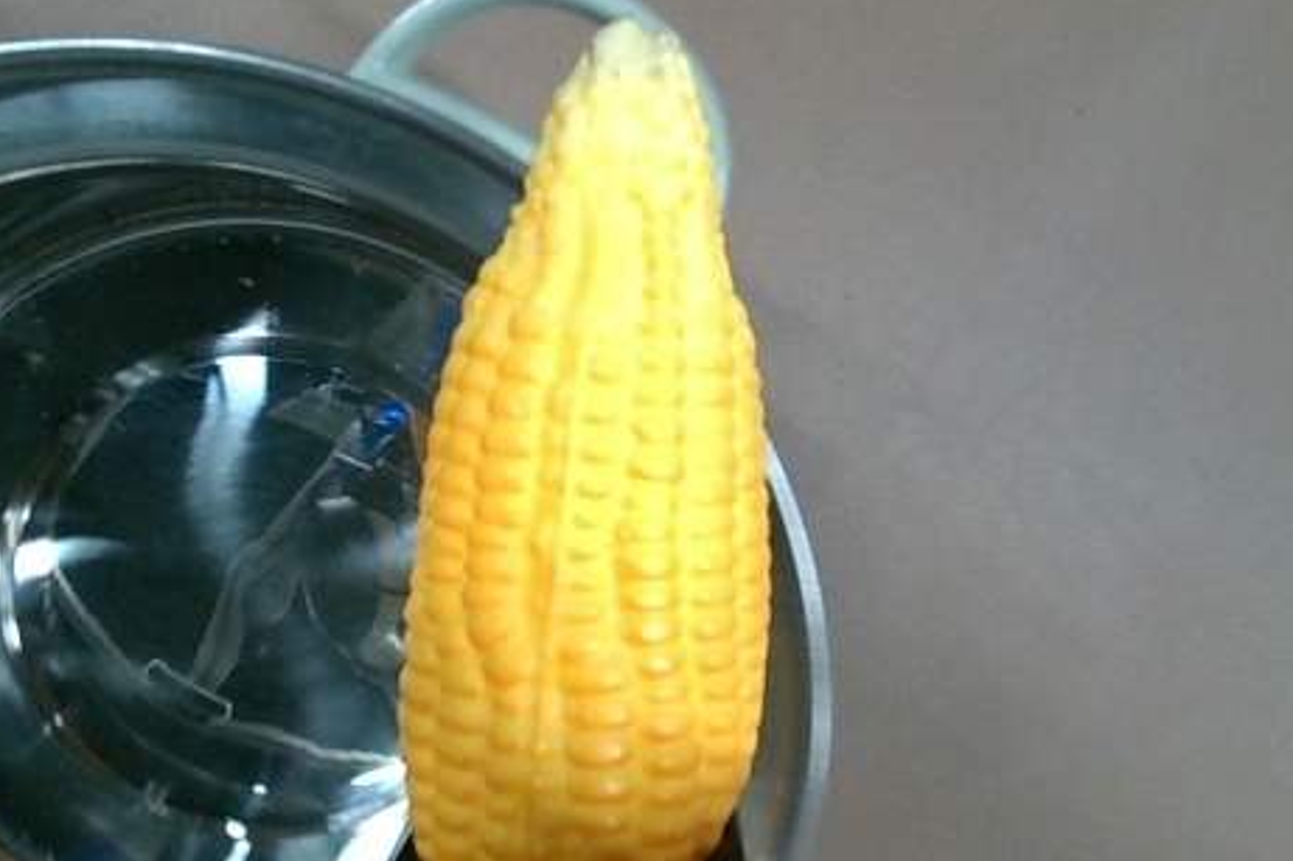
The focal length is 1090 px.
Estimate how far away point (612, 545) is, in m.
0.12
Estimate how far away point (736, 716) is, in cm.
12.2
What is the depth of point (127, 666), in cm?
29.6
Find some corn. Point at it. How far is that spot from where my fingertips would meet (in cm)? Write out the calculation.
Where the fingertips would meet: at (577, 834), depth ≈ 16.4 cm
Corn: at (590, 576), depth ≈ 11.4 cm
Forward = object depth - fingertip depth = 11.4 - 16.4 = -5.0 cm
Right of the fingertips ≈ 0.5 cm
Down from the fingertips ≈ -4.5 cm
Straight-line distance = sqrt(forward^2 + right^2 + down^2) = sqrt((-5.0)^2 + 0.5^2 + (-4.5)^2) = 6.7 cm
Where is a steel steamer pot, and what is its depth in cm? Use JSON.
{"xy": [102, 309], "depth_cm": 26.5}
